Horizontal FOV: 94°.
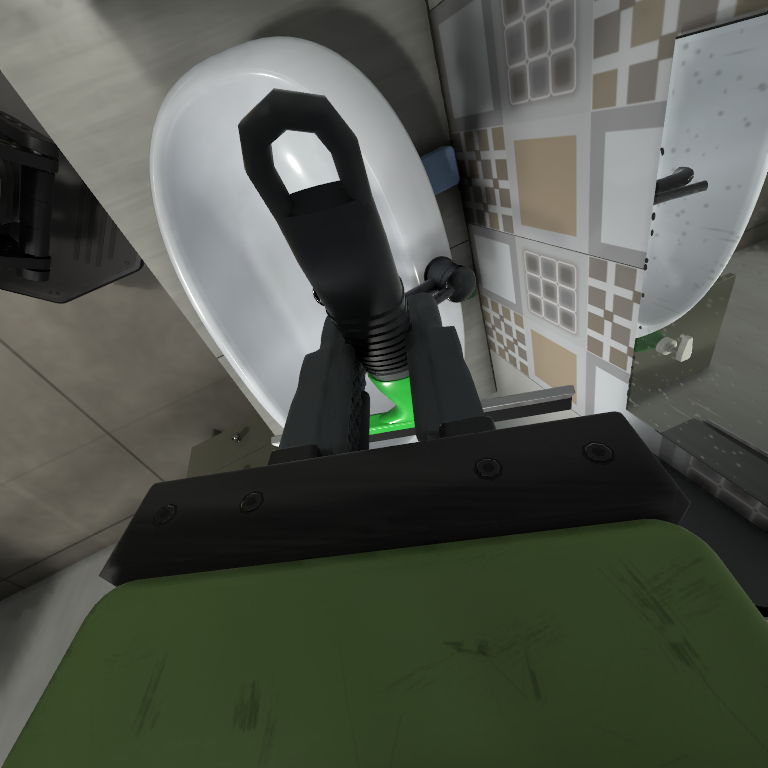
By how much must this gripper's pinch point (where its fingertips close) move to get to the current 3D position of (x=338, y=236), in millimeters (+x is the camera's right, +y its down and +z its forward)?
(-10, -8, -79)

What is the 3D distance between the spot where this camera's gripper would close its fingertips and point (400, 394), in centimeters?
4.2

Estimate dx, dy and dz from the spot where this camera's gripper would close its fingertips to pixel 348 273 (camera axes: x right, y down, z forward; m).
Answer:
(-0.009, -0.003, -0.069)

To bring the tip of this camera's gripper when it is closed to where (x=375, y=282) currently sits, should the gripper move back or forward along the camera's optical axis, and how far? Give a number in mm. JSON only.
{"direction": "back", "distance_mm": 64}

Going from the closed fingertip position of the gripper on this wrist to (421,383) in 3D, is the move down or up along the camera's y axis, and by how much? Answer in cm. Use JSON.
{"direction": "down", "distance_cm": 2.2}

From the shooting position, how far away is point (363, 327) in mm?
108

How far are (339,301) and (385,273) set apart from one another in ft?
0.048

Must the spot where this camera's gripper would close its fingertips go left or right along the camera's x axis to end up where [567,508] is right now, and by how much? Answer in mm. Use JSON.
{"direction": "right", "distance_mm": 27}

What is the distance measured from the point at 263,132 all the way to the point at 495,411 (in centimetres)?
23.5

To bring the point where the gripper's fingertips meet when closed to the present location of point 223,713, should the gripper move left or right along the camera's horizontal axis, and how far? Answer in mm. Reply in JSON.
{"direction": "left", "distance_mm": 19}

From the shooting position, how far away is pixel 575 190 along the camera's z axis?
35.0 cm

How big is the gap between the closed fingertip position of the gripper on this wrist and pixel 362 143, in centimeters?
30.0

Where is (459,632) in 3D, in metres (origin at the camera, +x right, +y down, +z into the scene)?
(0.009, 0.030, 0.043)

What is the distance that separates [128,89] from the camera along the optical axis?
1.248 feet

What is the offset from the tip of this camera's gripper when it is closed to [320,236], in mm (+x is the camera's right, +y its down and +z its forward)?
(-13, -8, -79)

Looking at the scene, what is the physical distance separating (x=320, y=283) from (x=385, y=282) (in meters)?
0.016

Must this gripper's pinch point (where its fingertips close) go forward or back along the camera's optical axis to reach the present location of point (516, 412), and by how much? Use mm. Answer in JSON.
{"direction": "forward", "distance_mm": 107}

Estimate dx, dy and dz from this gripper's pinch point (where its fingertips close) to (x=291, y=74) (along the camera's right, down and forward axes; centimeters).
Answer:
(-8.2, -25.0, 16.2)

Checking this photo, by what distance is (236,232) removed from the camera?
44.0cm

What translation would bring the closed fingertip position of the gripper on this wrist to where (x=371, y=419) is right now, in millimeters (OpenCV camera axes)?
(-9, 48, 103)
